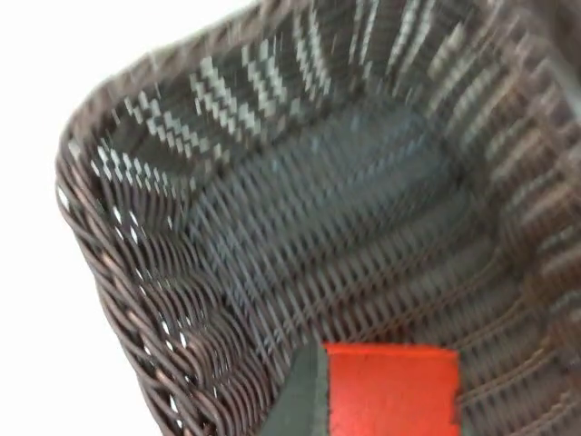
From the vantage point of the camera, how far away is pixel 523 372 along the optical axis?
0.826 feet

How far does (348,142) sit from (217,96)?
6.7cm

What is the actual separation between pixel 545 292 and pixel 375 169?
93mm

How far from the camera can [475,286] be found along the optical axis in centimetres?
25.6

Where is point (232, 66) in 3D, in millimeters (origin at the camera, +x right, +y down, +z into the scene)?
(-23, -68, 225)

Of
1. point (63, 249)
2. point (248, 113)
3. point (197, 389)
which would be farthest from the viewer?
point (63, 249)

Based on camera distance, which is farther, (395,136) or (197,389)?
(395,136)

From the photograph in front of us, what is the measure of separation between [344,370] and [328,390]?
11.3 centimetres

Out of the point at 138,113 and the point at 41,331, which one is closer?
the point at 138,113

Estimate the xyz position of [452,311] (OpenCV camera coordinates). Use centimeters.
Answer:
(7.5, 3.6, 25.5)

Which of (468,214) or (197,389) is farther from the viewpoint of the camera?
(468,214)

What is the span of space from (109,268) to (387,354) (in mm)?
109

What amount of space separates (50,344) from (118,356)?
33 millimetres

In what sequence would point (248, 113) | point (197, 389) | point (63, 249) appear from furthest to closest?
1. point (63, 249)
2. point (248, 113)
3. point (197, 389)

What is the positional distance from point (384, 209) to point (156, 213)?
0.105 meters

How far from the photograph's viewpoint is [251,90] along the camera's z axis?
239 mm

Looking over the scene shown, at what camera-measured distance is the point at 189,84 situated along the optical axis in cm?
22.2

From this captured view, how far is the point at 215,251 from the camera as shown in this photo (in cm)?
26.1

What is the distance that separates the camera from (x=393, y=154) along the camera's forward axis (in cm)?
26.3

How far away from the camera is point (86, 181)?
214 mm

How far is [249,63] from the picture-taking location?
0.742 feet

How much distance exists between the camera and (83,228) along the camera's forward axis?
0.698 feet

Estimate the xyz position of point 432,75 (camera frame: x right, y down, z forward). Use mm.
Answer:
(65, -72, 254)
